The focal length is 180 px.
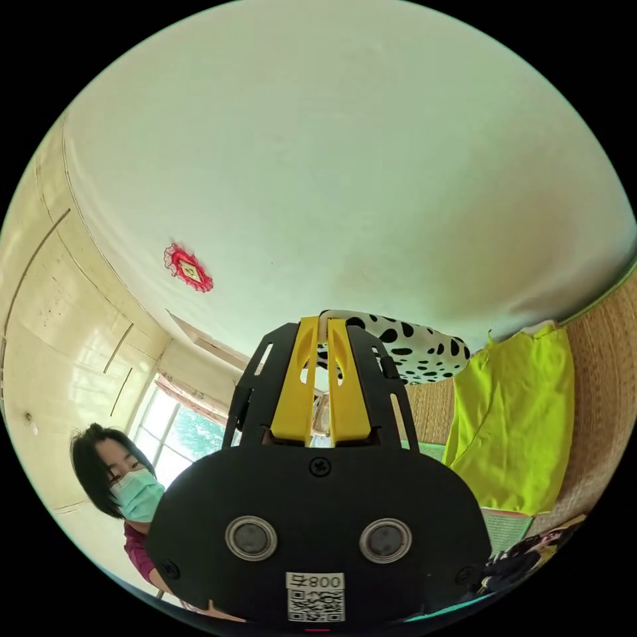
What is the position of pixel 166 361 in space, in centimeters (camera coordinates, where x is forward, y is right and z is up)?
(289.7, -298.2, -74.5)

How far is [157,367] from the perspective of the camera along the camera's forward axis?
2.787 meters

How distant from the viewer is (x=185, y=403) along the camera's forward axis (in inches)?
108.39

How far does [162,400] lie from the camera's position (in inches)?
112.54

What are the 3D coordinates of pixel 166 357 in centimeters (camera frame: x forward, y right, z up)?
(293.2, -298.6, -65.8)

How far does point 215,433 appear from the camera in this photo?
2.932 meters

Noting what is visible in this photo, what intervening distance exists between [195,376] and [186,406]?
610mm

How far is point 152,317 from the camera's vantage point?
7.360 feet

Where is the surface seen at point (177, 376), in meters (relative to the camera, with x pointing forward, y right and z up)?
(2.888, -2.689, -1.007)

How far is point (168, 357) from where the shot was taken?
2942 millimetres

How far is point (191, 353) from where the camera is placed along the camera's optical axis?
3.147 meters

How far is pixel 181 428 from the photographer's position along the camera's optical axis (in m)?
2.773

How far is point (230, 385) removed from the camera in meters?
3.149
